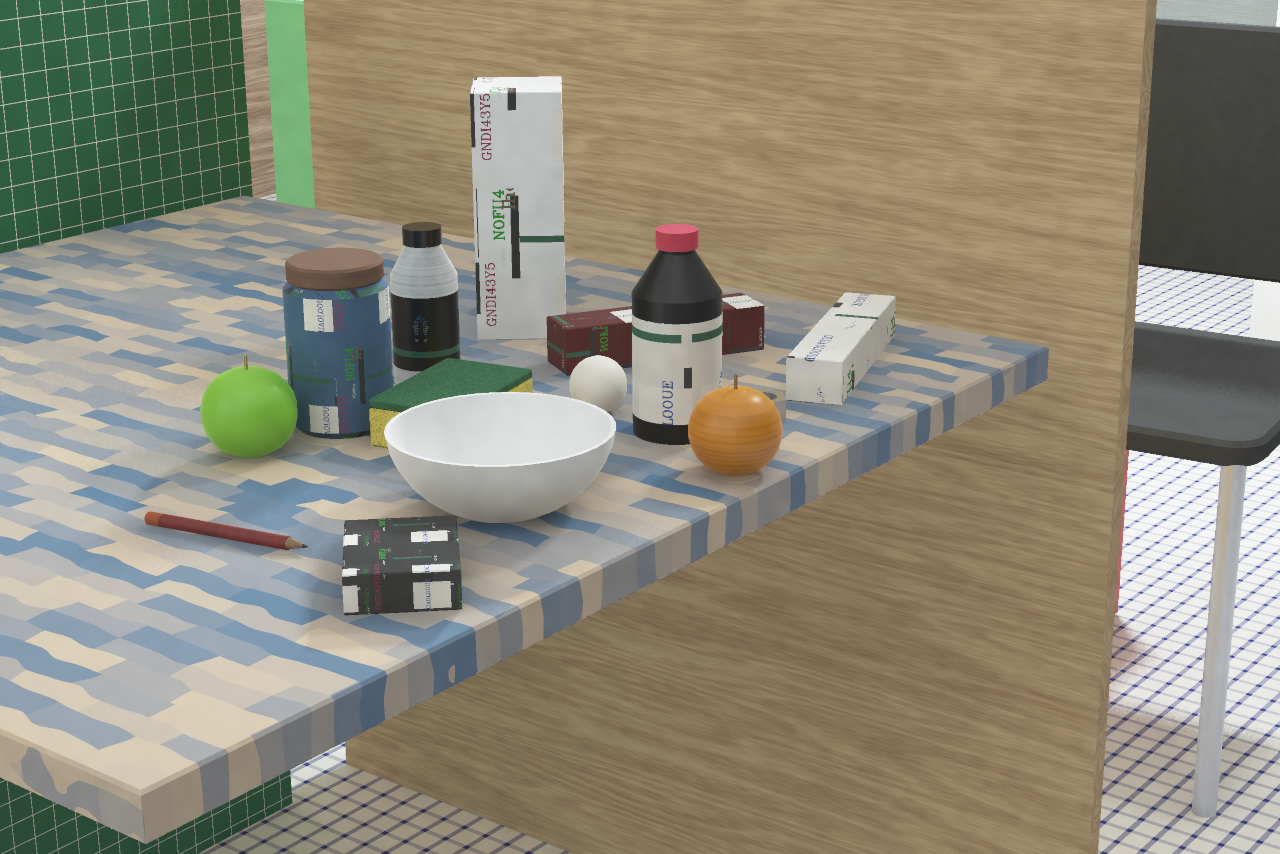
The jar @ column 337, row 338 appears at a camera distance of five feet.
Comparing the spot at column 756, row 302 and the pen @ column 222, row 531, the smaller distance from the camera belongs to the pen @ column 222, row 531.
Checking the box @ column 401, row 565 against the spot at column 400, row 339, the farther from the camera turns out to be the spot at column 400, row 339.
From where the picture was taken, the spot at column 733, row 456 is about five feet away.
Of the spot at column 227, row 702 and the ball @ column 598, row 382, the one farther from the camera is the ball @ column 598, row 382.
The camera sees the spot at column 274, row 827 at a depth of eight feet.
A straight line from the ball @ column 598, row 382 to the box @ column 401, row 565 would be one foot long.
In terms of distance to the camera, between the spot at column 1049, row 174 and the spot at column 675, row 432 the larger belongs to the spot at column 1049, row 174.
